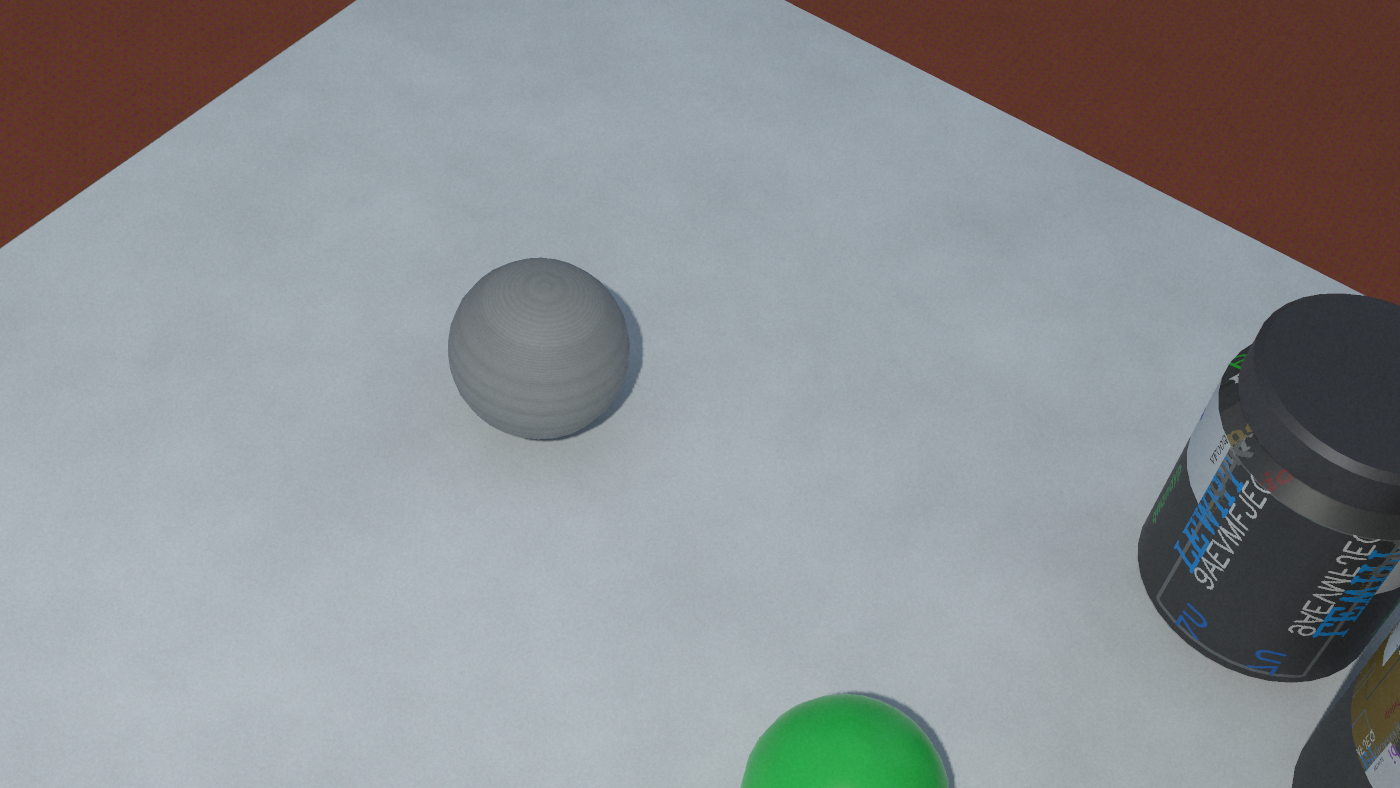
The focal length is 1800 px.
closer one? the ball at (x=538, y=348) / the spot at pixel (x=432, y=117) Answer: the ball at (x=538, y=348)
Estimate how far from the lens the jar at (x=1288, y=497) is. (Unit: centimeters) Answer: 45.2 centimetres
I want to know how far the spot at pixel (x=1390, y=618) is from the camera. (Unit: centimeters) Answer: 52.7 centimetres
Of the spot at pixel (x=1365, y=744) and the spot at pixel (x=654, y=234), which is a longer way from the camera? Answer: the spot at pixel (x=654, y=234)
From the camera, how far is the spot at pixel (x=1244, y=475), in centimeters? Answer: 45.9 centimetres
Depth reading at the spot at pixel (x=1309, y=589), in centimeters? Answer: 46.7 centimetres
Work out how far the spot at pixel (x=1170, y=560) is from the camera's viewpoint. (Unit: centimeters) Answer: 49.9 centimetres
